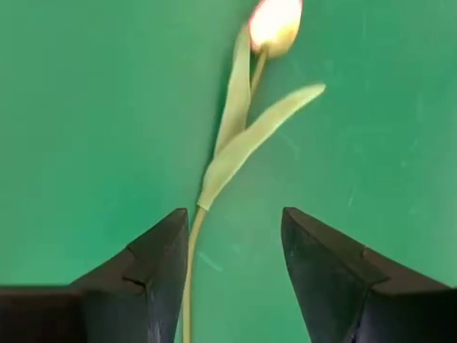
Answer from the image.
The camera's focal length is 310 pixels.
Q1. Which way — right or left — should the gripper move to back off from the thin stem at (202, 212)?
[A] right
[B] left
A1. [A]

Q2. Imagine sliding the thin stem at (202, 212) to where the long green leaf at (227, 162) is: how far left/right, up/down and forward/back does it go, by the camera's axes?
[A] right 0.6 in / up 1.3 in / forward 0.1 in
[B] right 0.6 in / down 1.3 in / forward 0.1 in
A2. [A]

